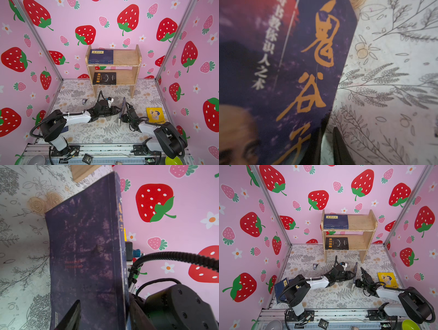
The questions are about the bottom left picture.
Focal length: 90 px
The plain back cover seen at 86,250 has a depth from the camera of 11.1 cm.
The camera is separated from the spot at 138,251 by 17.0 cm.
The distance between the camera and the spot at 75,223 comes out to 12.1 cm.
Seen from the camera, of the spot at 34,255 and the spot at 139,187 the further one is the spot at 139,187.
